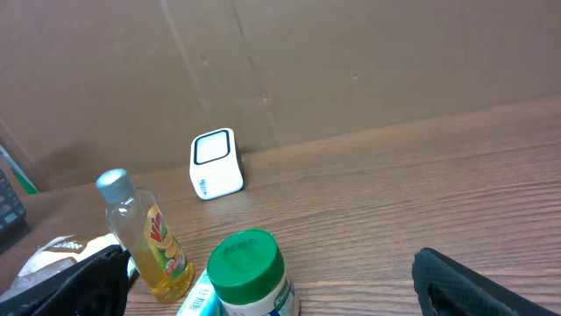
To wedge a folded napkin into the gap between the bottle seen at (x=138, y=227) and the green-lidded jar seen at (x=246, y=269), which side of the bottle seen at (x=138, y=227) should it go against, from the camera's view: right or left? right
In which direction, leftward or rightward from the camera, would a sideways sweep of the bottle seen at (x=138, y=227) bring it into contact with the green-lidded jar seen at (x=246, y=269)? rightward
